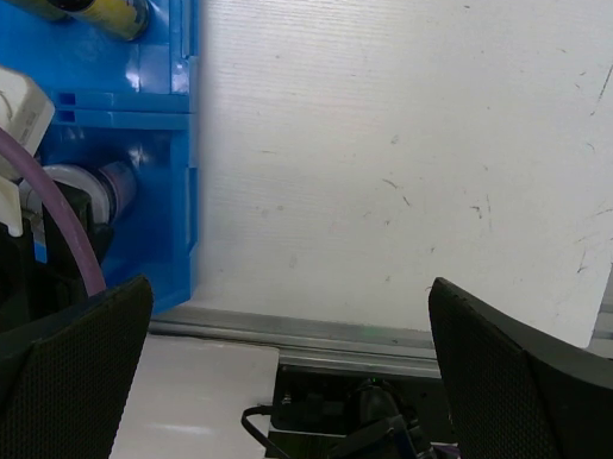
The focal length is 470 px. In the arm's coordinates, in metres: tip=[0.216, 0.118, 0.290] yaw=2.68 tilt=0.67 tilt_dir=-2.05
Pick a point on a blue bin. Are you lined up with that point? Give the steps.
Blue bin: at (87, 69)
Going straight down, the gripper lands at: (297, 186)
Error right in the image ≈ -0.177 m
Error up in the image ≈ 0.100 m
Image right, in the arm's axes = (cos(yaw), sin(yaw)) = (cos(2.68), sin(2.68)) = (-0.895, 0.445)
Image up, in the arm's axes = (-sin(yaw), cos(yaw)) = (-0.445, -0.895)
Move = error right × image right + error up × image up = -0.177 × (-0.895, 0.445) + 0.100 × (-0.445, -0.895) = (0.114, -0.168) m
Target = tip + move = (0.216, 0.118) + (0.114, -0.168) = (0.330, -0.050) m
Distance to move = √(0.114² + (-0.168)²) = 0.203 m
Lined up (within 0.02 m)? 0.203 ≥ 0.02, so no
